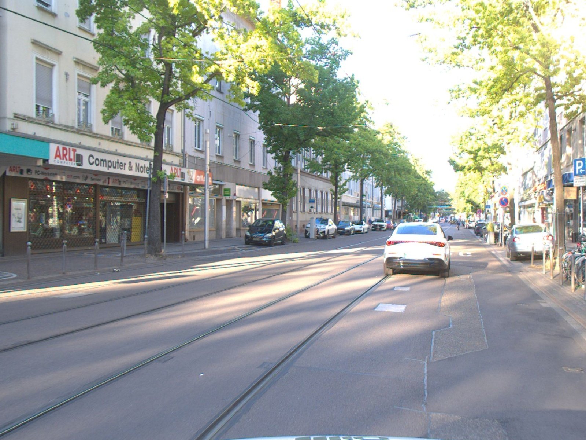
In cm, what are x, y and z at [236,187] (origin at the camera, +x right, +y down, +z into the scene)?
(-416, -230, 4361)

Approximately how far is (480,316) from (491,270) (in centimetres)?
965

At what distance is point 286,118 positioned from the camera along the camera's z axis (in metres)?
36.1

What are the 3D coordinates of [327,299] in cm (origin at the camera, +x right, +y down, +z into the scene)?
(67, 145, 1140)

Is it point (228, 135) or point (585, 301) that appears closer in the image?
point (585, 301)

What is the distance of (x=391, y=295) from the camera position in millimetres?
12111

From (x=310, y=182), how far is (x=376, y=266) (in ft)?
150

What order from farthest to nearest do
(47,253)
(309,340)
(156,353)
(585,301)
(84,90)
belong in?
1. (84,90)
2. (47,253)
3. (585,301)
4. (309,340)
5. (156,353)

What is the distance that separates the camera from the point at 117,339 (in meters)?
7.47

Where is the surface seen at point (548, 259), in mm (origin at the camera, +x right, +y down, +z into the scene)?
(8678, 1268, 19867)

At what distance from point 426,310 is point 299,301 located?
2374mm

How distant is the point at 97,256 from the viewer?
22.8 m

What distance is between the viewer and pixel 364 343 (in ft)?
24.2

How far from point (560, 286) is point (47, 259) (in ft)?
54.1

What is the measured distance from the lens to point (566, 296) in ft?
41.3

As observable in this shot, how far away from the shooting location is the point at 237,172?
4386 centimetres

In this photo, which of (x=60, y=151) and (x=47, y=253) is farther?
(x=47, y=253)

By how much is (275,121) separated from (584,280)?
26723 mm

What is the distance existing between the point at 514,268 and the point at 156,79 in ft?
47.9

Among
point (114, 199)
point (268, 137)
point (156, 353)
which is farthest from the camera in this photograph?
point (268, 137)

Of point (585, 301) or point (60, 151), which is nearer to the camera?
point (585, 301)

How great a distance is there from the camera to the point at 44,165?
69.4 feet

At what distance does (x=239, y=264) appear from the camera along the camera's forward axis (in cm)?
2049
